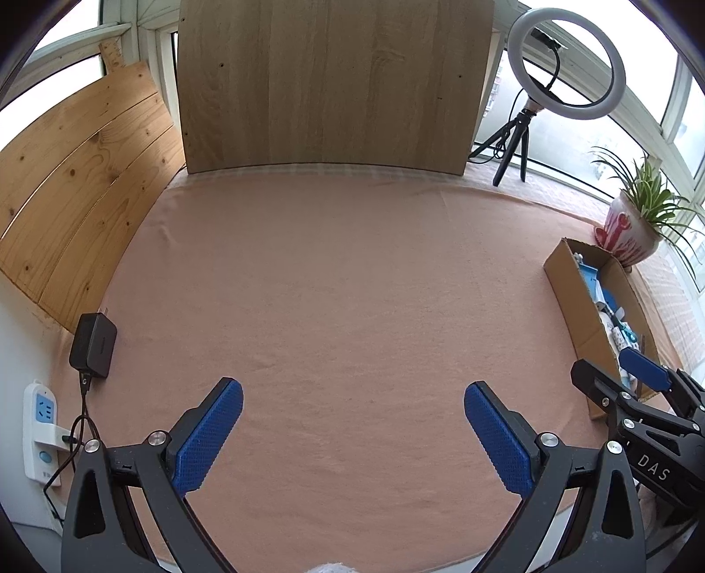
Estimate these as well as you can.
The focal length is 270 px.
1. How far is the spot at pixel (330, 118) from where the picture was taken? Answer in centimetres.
approximately 39.1 centimetres
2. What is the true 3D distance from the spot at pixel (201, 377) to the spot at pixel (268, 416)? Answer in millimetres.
approximately 77 millimetres
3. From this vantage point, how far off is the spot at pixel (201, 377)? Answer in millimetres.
approximately 223 millimetres
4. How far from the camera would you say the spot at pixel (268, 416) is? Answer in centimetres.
approximately 21.2 centimetres
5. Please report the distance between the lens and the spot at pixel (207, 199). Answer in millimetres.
approximately 371 millimetres
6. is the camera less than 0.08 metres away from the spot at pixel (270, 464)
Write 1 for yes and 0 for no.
0
